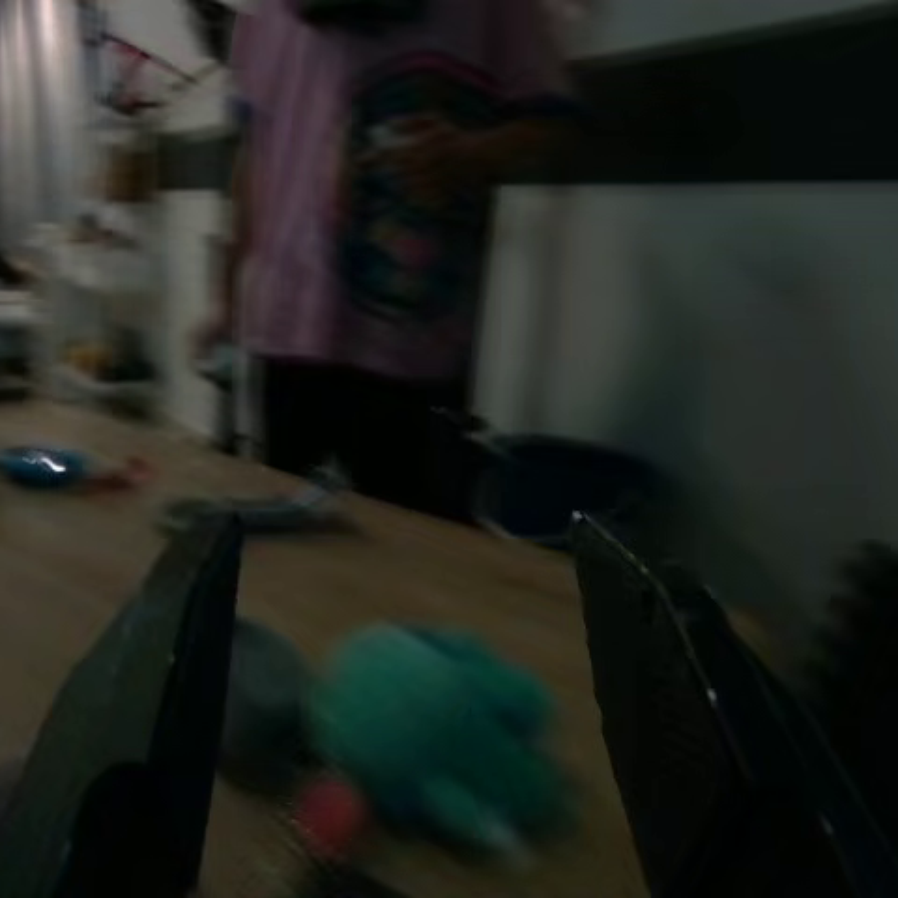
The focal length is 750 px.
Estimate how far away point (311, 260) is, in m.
1.088
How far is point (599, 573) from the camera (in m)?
0.100
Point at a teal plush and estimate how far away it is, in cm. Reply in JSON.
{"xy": [423, 719], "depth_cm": 29.9}
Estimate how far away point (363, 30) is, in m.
1.017
